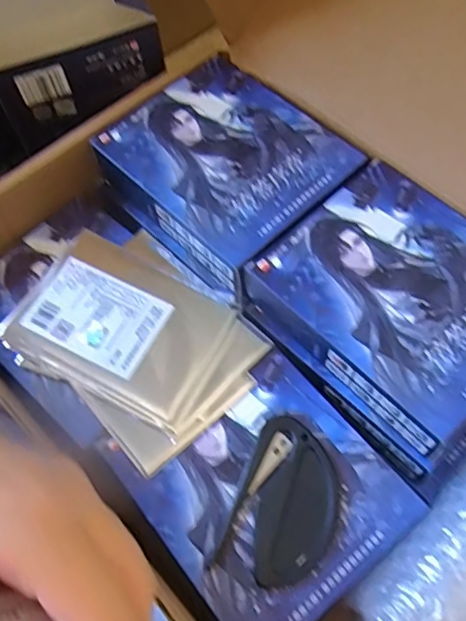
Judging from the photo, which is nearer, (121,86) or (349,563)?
(349,563)

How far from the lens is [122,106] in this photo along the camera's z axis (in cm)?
32.5

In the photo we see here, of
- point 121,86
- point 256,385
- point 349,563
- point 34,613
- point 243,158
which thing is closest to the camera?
point 34,613

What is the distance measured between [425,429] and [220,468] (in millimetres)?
94

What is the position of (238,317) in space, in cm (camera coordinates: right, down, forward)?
(0.3, 0.3, 29.4)

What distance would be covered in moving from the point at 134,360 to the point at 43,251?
0.095 meters

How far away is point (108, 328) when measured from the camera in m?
0.286

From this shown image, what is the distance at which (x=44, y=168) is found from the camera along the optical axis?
0.312 m

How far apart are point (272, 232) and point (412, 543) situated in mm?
157

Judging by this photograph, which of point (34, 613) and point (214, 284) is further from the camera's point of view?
point (214, 284)

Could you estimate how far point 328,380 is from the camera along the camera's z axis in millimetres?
283

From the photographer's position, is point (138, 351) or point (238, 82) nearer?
point (138, 351)

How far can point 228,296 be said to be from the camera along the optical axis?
303 mm

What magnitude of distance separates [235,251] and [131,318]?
0.208 feet

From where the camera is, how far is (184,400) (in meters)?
0.275

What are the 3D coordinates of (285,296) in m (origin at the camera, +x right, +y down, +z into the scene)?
(0.025, -0.007, 0.269)

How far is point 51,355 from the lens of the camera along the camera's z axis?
28.7 centimetres

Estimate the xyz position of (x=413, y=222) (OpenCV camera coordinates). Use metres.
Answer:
(0.091, -0.044, 0.284)

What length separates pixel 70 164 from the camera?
0.321 m

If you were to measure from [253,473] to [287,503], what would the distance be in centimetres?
2.0

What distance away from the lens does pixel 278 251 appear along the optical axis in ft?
0.923

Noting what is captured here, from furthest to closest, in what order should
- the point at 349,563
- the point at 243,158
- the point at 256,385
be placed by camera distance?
1. the point at 243,158
2. the point at 256,385
3. the point at 349,563

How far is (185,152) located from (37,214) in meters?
0.093
